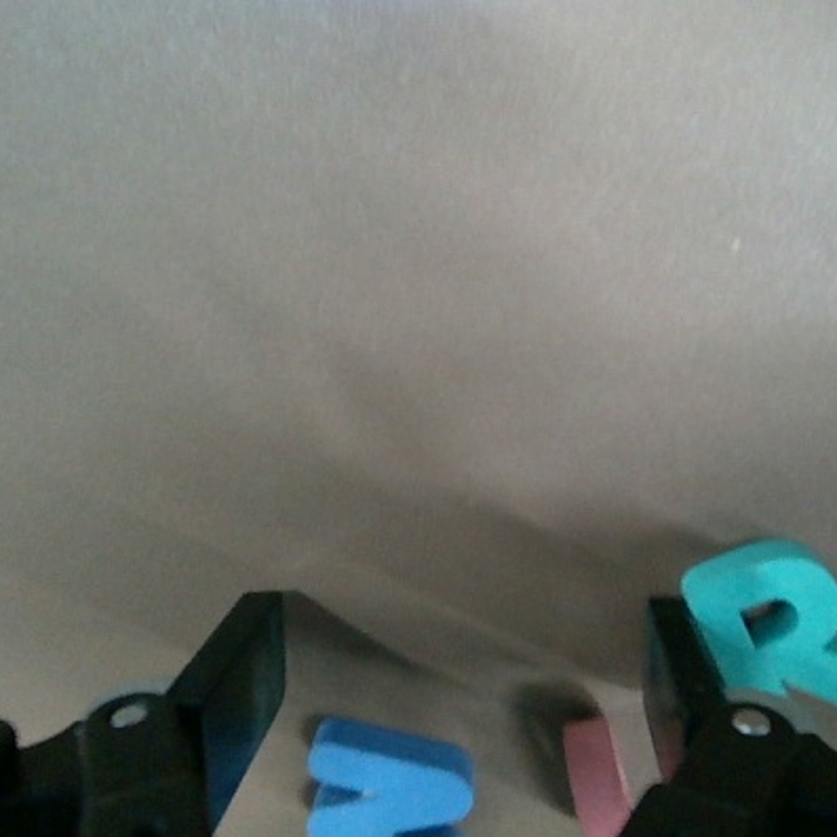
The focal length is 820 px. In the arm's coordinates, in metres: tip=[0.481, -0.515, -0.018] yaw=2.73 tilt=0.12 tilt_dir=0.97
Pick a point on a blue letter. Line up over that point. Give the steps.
Blue letter: at (386, 787)
Going straight down, the gripper lands at: (463, 655)
Error right in the image ≈ -0.014 m
Error up in the image ≈ -0.017 m
Image right, in the arm's axes = (cos(yaw), sin(yaw)) = (cos(2.73), sin(2.73)) = (-0.916, 0.400)
Image up, in the arm's axes = (-sin(yaw), cos(yaw)) = (-0.400, -0.916)
Move = error right * image right + error up * image up = -0.014 * (-0.916, 0.400) + (-0.017) * (-0.400, -0.916) = (0.020, 0.010) m
Target = tip + move = (0.481, -0.515) + (0.020, 0.010) = (0.501, -0.505) m
Length of the move = sqrt(0.020^2 + 0.010^2) = 0.022 m
Lined up before moving (within 0.02 m)? 0.022 >= 0.02, so no
